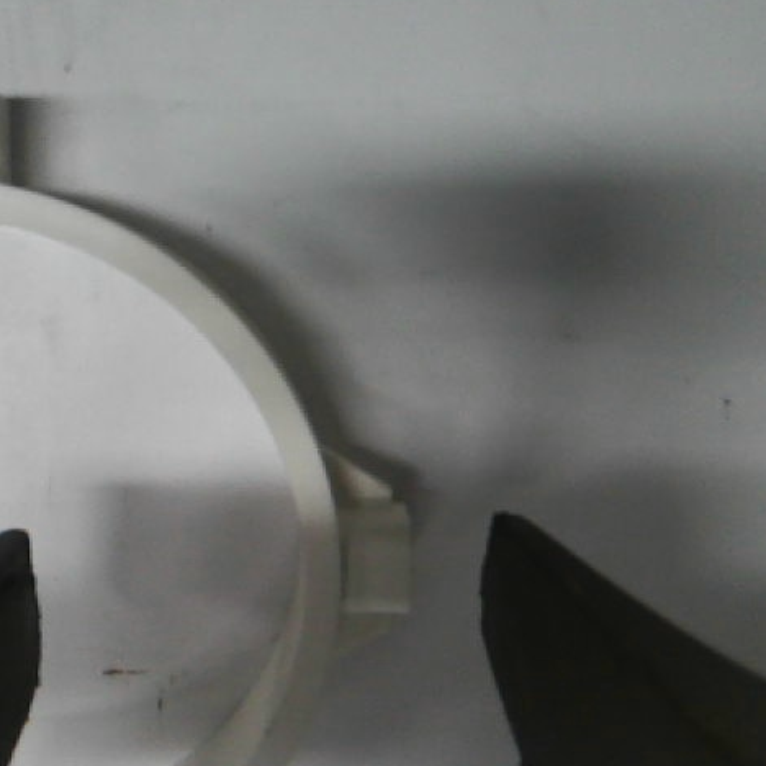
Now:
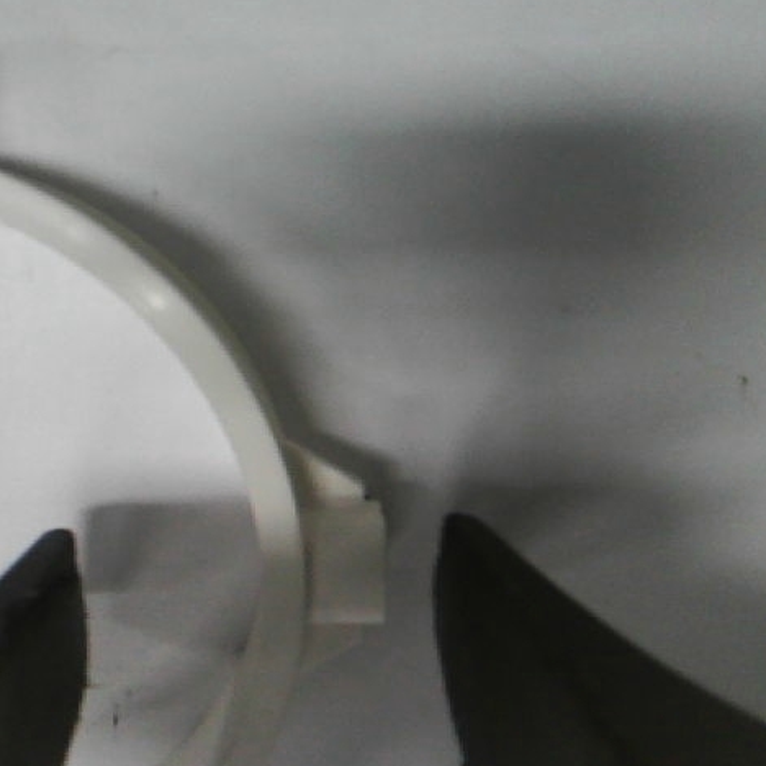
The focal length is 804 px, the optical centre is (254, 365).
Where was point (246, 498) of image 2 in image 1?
[288, 497]
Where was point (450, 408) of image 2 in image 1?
[467, 422]
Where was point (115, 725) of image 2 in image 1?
[159, 710]
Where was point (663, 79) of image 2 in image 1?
[654, 137]
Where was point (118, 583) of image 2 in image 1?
[162, 575]
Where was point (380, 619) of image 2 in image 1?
[406, 610]
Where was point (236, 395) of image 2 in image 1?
[283, 403]
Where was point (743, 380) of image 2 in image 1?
[726, 402]
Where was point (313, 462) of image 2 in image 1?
[347, 467]
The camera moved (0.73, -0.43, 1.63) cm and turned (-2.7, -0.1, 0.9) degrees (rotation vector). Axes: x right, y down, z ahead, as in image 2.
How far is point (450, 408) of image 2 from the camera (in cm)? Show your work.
In image 1: (467, 422)
Lens distortion: small
Without the rotation = (467, 422) rotated by (2.7, 0.1, -0.9) degrees = (469, 381)
Parallax in y = 381 - 408 = -27 px
Pixels from centre = 381 - 365 = 16 px
Depth = (focal length * move down - pixels from centre * move ahead) / parallax = (804 * (-0.43) - 16 * 1.63) / (-27) = (-345.72 - 26.08) / (-27) = -371.8 / (-27) = 13.8 cm
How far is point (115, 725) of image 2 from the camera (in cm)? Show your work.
In image 1: (159, 710)
Lens distortion: small
Without the rotation = (159, 710) rotated by (2.7, 0.1, -0.9) degrees = (167, 667)
Parallax in y = 667 - 725 = -58 px
Pixels from centre = 667 - 365 = 302 px
Depth = (focal length * move down - pixels from centre * move ahead) / parallax = (804 * (-0.43) - 302 * 1.63) / (-58) = (-345.72 - 492.26) / (-58) = -837.98 / (-58) = 14.4 cm
